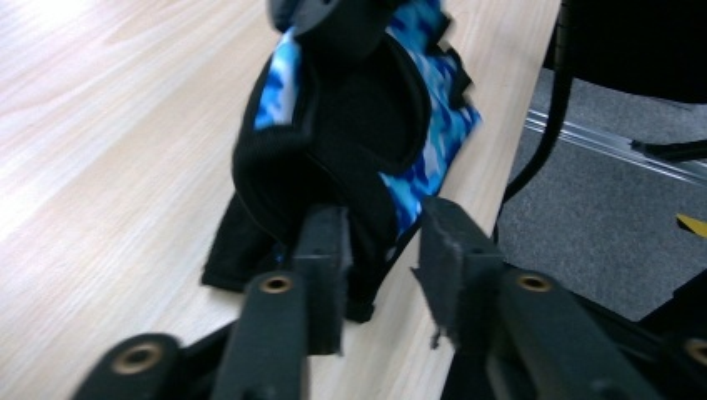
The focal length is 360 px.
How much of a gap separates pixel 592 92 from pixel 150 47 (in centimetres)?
156.9

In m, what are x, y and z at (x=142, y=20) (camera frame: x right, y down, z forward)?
(-0.143, -0.122, 0.244)

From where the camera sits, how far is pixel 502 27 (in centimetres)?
26.2

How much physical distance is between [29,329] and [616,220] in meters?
1.251

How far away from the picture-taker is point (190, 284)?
14.9 cm

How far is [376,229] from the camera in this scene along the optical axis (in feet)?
0.355

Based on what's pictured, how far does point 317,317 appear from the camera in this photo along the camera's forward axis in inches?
2.62

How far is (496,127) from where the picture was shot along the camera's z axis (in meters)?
0.209

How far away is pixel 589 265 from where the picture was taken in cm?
94.0

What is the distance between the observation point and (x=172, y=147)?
0.610ft

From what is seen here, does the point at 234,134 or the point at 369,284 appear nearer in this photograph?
the point at 369,284

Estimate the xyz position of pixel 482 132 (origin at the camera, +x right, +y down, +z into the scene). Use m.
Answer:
(0.075, -0.038, 0.206)

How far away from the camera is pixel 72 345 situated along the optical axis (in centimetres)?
13.3

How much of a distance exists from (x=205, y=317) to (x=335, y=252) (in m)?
0.097

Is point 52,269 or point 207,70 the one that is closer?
point 52,269

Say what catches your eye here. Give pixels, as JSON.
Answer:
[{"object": "glove", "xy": [359, 125]}]

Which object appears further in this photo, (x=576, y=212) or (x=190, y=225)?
(x=576, y=212)

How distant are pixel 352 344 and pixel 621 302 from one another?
1023mm
